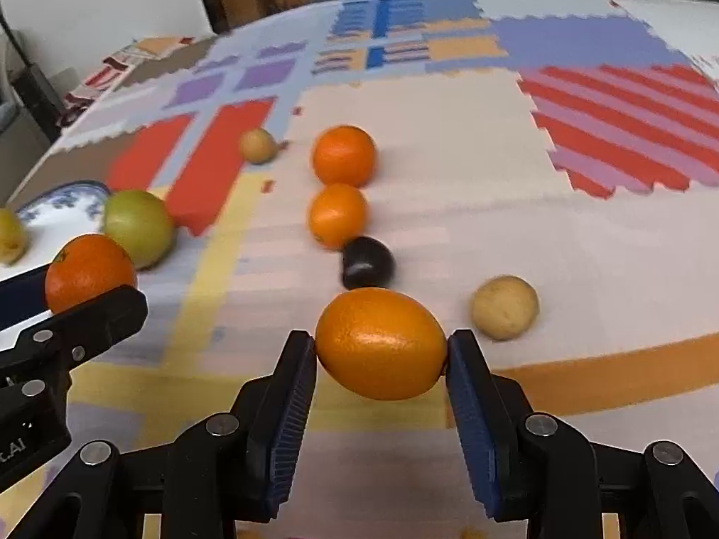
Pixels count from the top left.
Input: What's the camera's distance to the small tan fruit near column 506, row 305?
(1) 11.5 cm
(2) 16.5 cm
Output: (2)
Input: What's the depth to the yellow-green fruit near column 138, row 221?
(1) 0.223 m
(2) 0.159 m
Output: (1)
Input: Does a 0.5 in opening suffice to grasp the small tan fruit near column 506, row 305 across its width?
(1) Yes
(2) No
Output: (2)
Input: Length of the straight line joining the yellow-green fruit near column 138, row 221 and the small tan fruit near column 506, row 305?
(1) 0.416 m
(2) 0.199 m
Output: (2)
